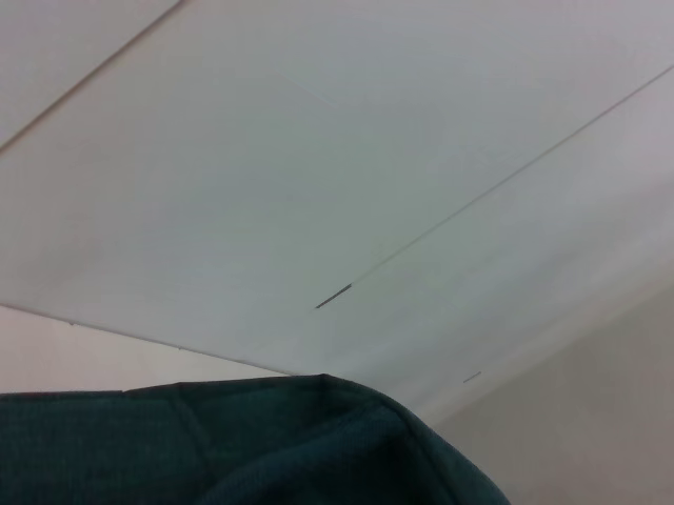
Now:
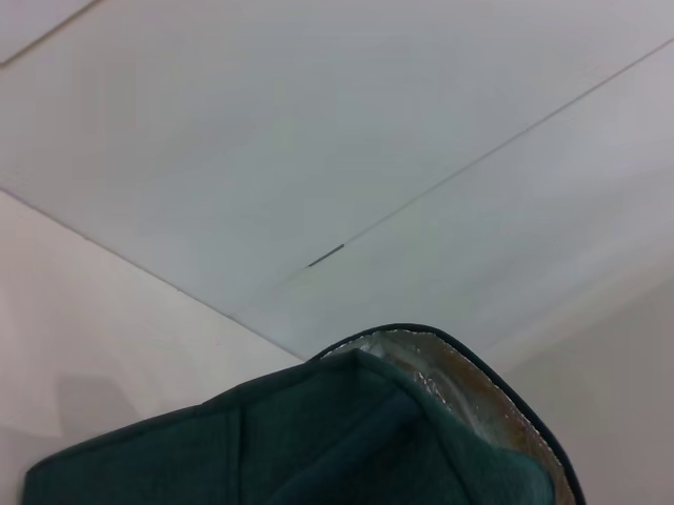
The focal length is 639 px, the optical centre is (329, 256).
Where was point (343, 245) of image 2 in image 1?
[351, 285]
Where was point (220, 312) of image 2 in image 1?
[229, 359]
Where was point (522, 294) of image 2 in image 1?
[558, 293]
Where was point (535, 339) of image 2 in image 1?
[578, 327]
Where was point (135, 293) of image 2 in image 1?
[128, 368]
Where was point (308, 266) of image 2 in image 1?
[316, 307]
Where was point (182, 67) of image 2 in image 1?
[142, 164]
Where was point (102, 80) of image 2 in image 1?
[56, 189]
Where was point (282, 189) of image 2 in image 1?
[275, 249]
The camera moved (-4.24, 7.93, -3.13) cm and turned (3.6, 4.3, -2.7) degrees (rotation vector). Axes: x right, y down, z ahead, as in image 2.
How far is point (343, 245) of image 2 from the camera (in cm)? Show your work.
Same point in image 1: (351, 285)
Lens distortion: small
With the camera's turn undone = (351, 285) rotated by (-3.6, -4.3, 2.7) degrees = (301, 325)
Disparity in y = 325 − 245 = 80 px
Pixels from centre = 325 − 256 = 69 px
Depth = (focal length × move down − pixels from centre × move ahead) / disparity = (639 × 7.93 − 69 × (-3.13)) / 80 = (5067.27 − (-215.97)) / 80 = 5283.24 / 80 = 66.0 cm
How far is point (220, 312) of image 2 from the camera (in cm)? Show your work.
Same point in image 1: (229, 359)
Lens distortion: small
With the camera's turn undone = (229, 359) rotated by (-3.6, -4.3, 2.7) degrees = (172, 396)
Disparity in y = 396 − 312 = 84 px
Pixels from centre = 396 − 256 = 140 px
Depth = (focal length × move down − pixels from centre × move ahead) / disparity = (639 × 7.93 − 140 × (-3.13)) / 84 = (5067.27 − (-438.2)) / 84 = 5505.47 / 84 = 65.5 cm
